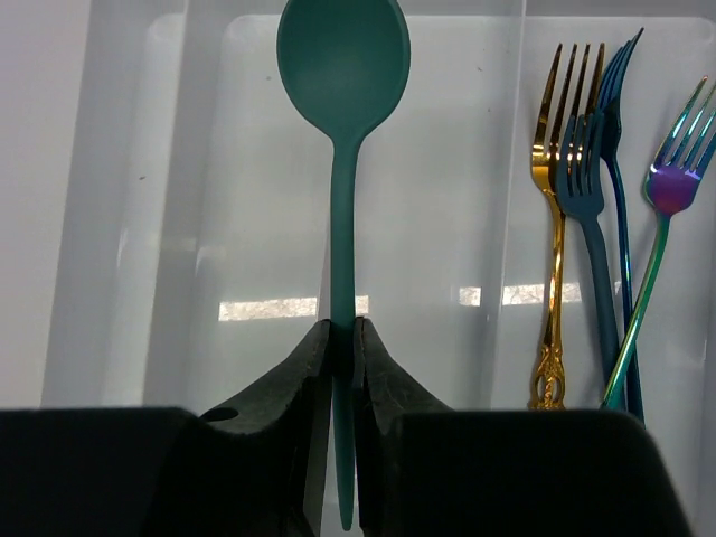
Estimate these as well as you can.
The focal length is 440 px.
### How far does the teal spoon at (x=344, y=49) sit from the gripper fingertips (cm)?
8.7

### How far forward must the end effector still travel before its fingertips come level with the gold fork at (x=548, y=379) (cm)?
1.7

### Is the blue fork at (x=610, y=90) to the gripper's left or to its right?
right

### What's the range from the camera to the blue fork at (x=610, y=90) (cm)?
21.5

